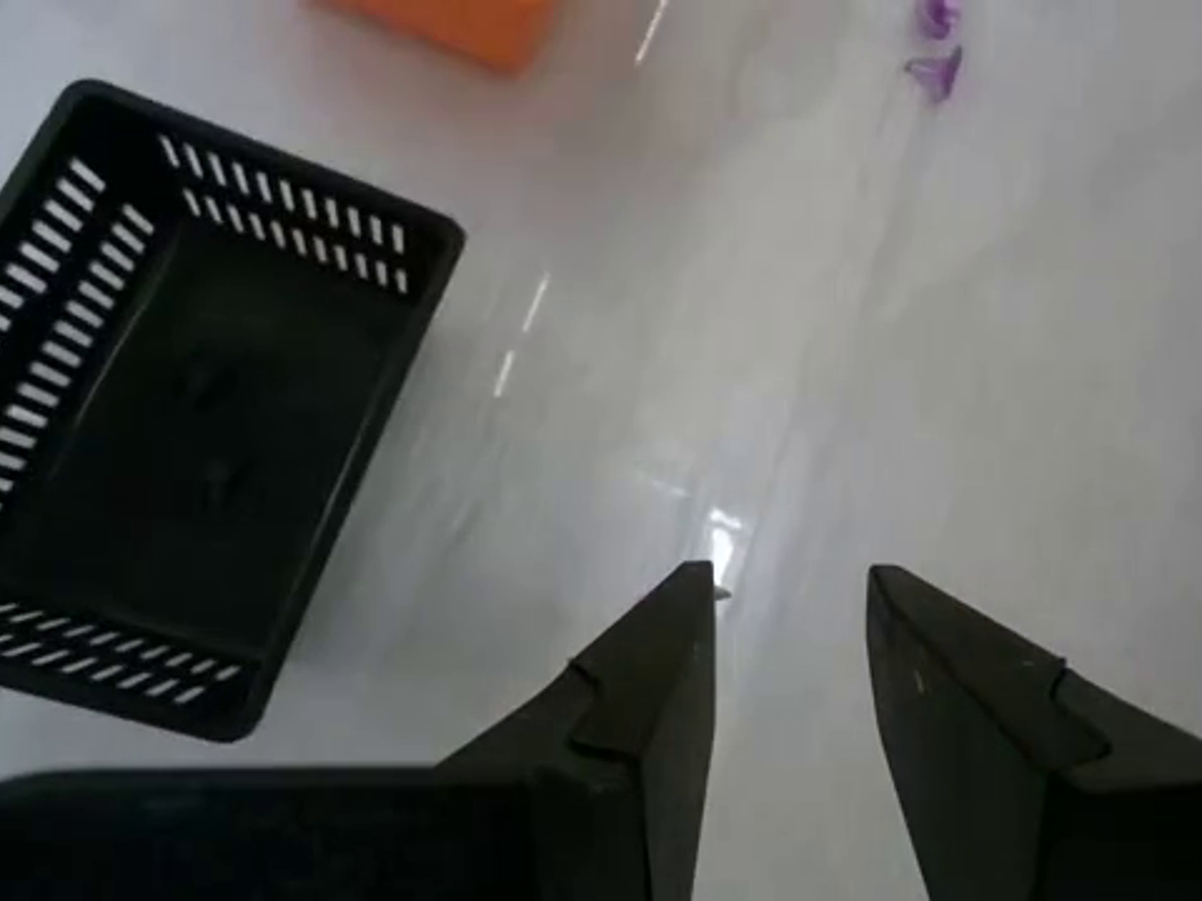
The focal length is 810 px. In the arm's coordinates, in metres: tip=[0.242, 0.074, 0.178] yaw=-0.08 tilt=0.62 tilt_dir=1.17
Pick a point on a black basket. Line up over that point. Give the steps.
Black basket: pixel (176, 321)
Spot straight below the gripper: (635, 634)
Gap right in the image ~ -0.154 m
Gap up in the image ~ 0.099 m
Image right, in the arm's axes = (cos(yaw), sin(yaw)) = (cos(-0.08), sin(-0.08)) = (0.997, -0.080)
Image up, in the arm's axes = (-sin(yaw), cos(yaw)) = (0.080, 0.997)
Move = gap right * image right + gap up * image up = -0.154 * (0.997, -0.080) + 0.099 * (0.080, 0.997) = (-0.146, 0.111) m
New position = tip + move = (0.242, 0.074) + (-0.146, 0.111) = (0.096, 0.185) m
Distance to move = sqrt((-0.146)**2 + 0.111**2) = 0.183 m
Lined up already (within 0.02 m)? 0.183 >= 0.02, so no
